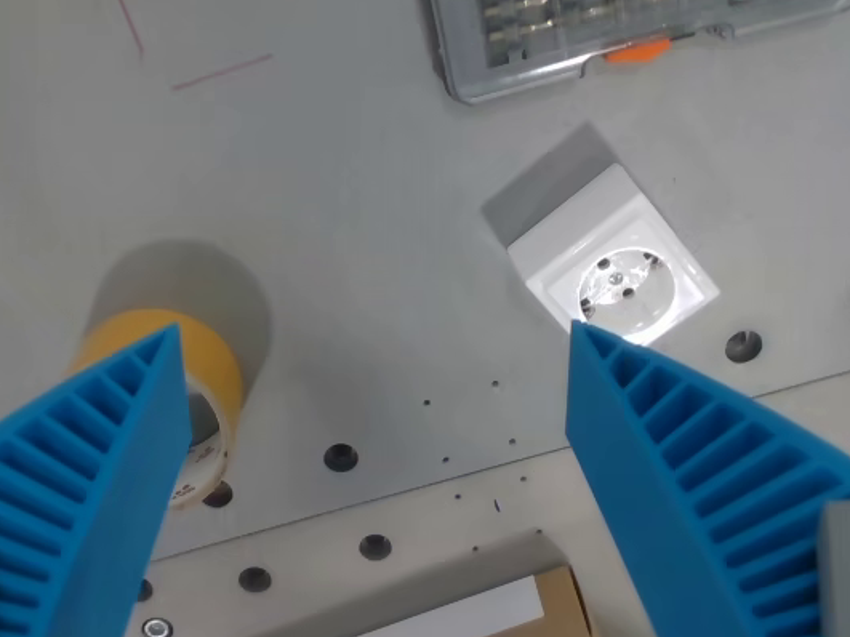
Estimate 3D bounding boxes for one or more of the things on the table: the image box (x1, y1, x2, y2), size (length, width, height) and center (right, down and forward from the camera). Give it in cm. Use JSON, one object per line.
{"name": "white power socket", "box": [507, 165, 719, 344], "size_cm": [6.3, 6.1, 5.1], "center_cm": [8.1, -2.4, 44.3]}

